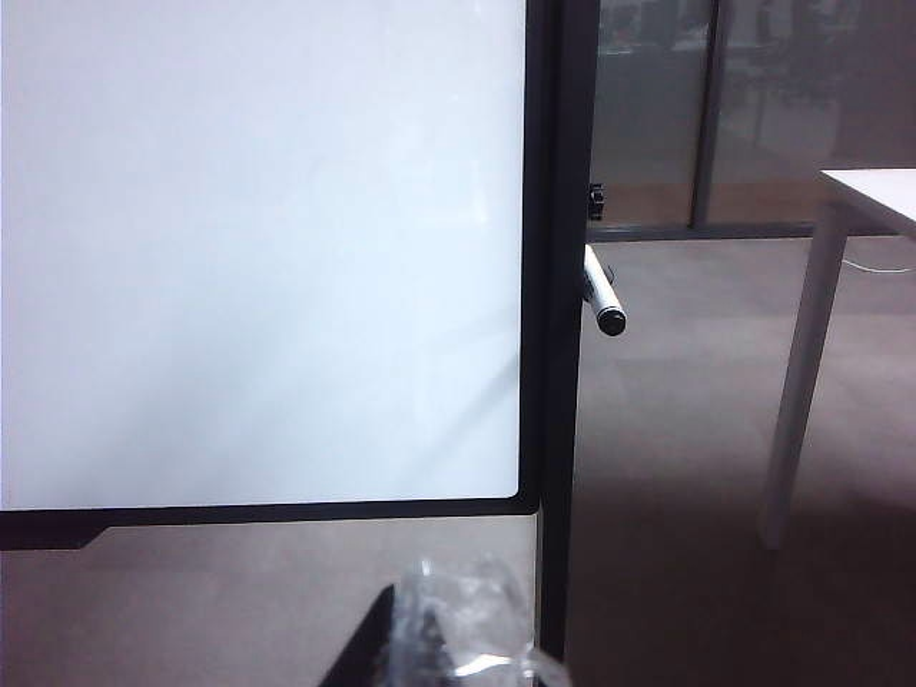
(1) fingertips to the post at (x=557, y=286), forward component along the tool axis only (meters)? Just the number.
Solution: 0.302
(2) Tell me the sideways distance I'd have to cover to line up with the post at (x=557, y=286). (Unit: meters)
Solution: right: 0.059
